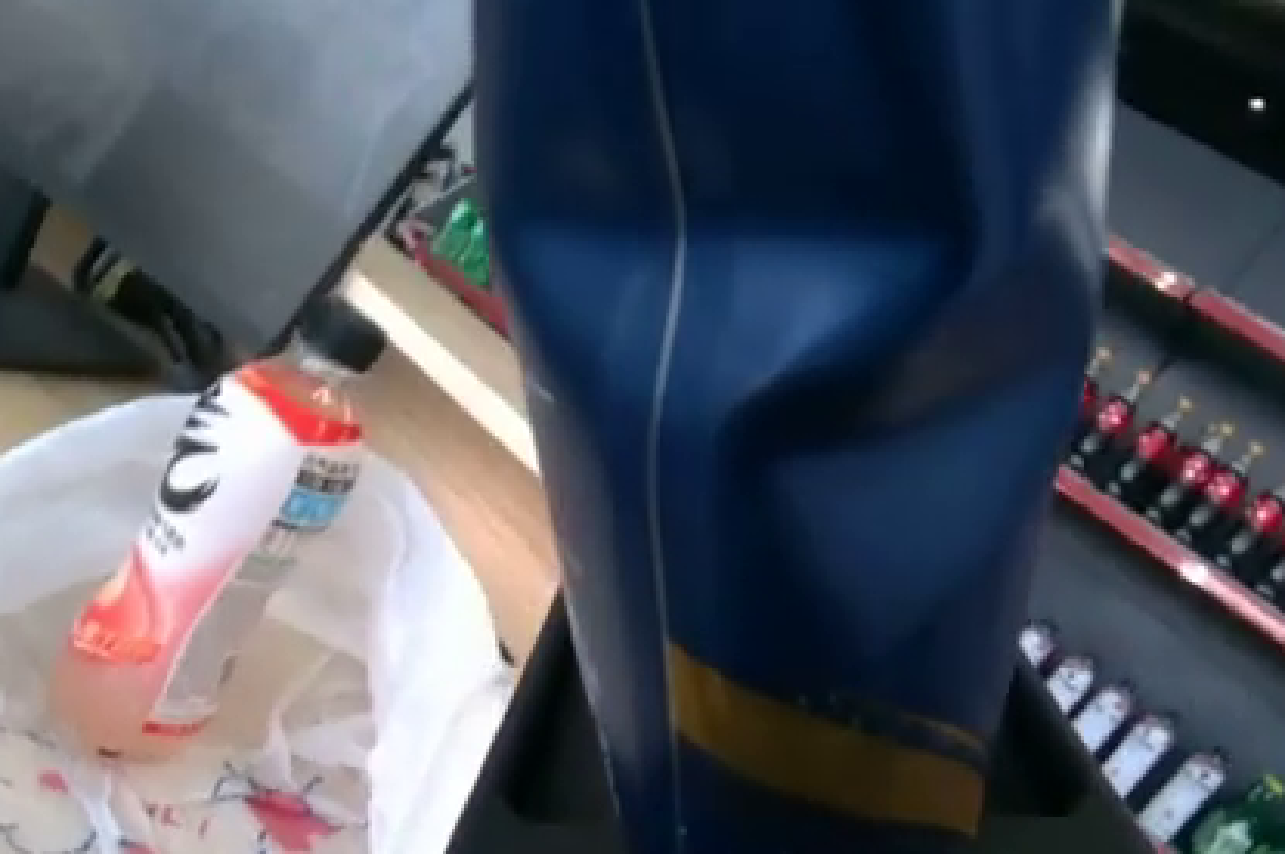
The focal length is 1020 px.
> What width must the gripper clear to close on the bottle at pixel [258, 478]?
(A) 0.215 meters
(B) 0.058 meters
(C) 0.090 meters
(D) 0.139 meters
B
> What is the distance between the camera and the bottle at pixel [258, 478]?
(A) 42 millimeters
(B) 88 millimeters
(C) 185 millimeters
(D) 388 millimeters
D
